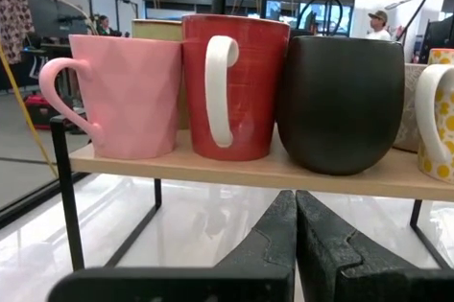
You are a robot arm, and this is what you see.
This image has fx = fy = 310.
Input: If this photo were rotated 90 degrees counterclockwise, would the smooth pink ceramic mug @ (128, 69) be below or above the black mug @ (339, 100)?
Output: below
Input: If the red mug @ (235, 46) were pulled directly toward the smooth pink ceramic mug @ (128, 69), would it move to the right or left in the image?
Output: left
